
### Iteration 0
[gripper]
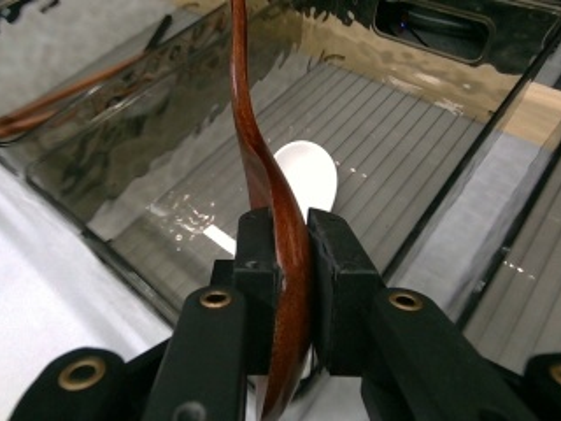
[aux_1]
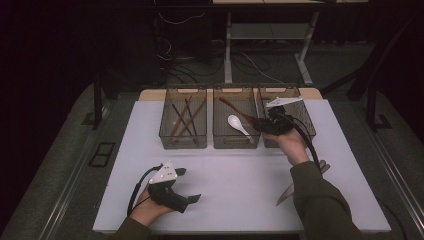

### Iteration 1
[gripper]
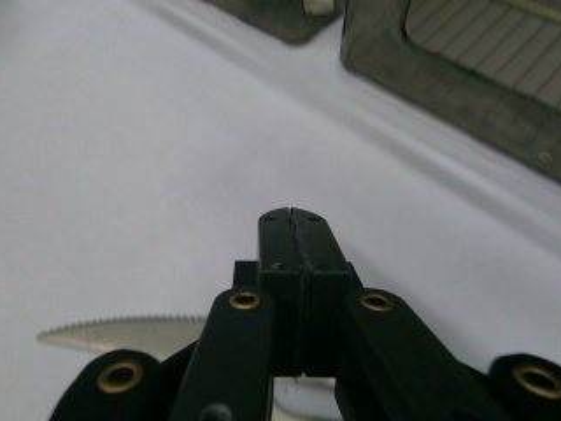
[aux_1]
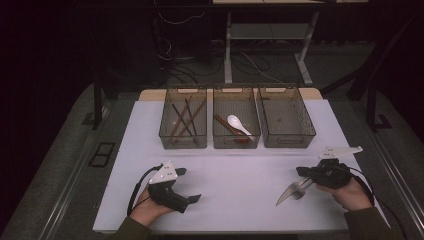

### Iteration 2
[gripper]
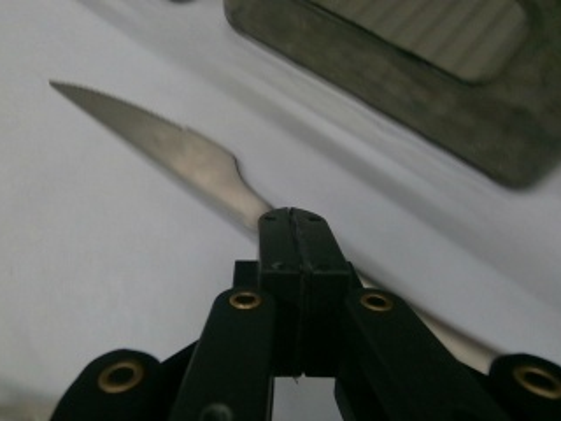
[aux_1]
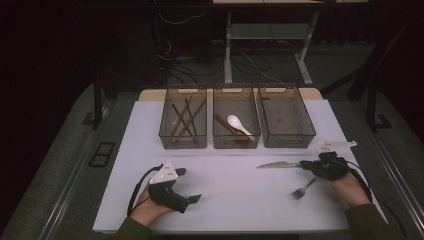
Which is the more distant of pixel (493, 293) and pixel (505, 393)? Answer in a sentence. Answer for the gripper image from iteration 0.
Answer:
The farther one is pixel (493, 293).
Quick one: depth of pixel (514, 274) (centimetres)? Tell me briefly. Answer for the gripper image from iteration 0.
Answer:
Roughly 20.9cm.
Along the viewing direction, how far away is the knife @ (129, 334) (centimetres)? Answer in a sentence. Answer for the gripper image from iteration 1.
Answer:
That's 14.7cm.
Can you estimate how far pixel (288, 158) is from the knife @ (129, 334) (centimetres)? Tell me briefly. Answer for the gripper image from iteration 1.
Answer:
Approximately 10.5cm.
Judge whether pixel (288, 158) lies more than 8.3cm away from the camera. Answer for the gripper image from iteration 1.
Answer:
yes
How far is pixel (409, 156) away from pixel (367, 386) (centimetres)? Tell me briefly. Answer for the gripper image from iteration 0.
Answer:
Roughly 21.2cm in a straight line.
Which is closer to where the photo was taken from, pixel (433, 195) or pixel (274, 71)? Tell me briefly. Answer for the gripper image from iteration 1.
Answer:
pixel (433, 195)
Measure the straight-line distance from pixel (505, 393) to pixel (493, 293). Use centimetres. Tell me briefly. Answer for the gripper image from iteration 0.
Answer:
About 17.3cm, straight-line.
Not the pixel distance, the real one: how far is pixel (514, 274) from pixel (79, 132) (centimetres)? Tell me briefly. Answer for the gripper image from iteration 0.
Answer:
About 24.3cm, straight-line.
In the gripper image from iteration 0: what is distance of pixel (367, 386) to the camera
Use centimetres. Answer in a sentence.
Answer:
The camera is 7.4cm from pixel (367, 386).
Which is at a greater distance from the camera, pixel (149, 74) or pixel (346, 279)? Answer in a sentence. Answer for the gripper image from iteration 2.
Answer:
The more distant is pixel (149, 74).
